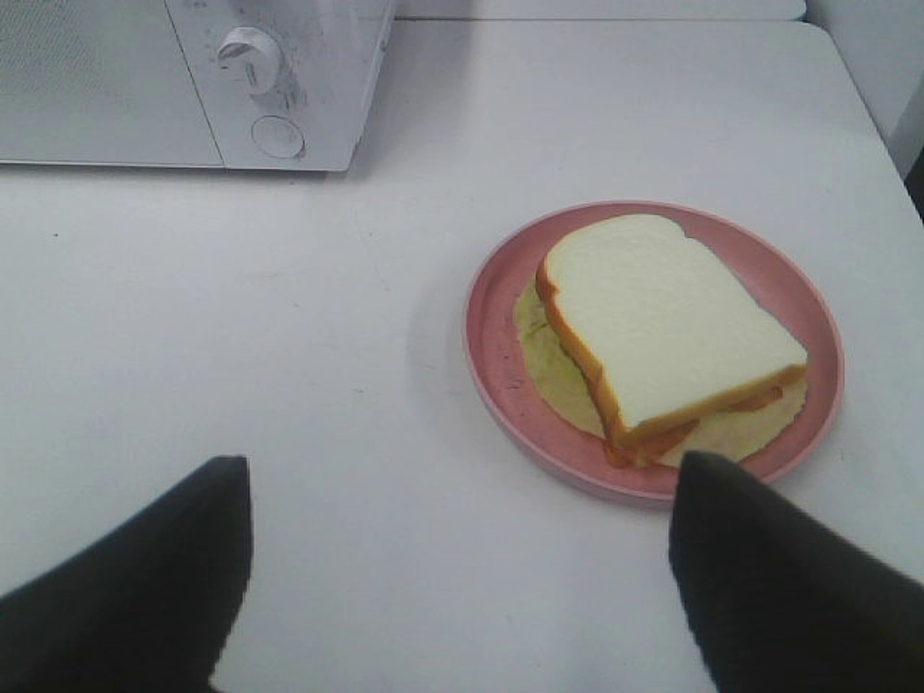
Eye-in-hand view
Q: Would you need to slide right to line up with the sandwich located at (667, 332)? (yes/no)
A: yes
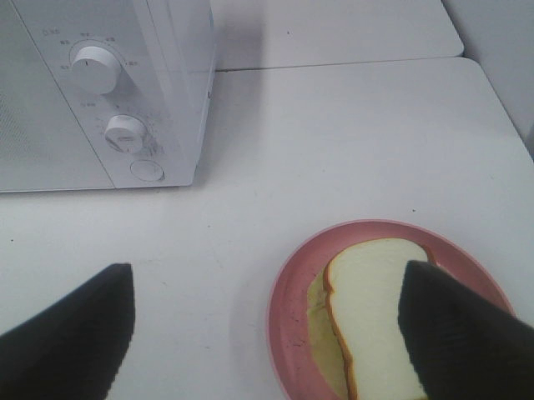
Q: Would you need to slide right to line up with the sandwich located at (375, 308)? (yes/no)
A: yes
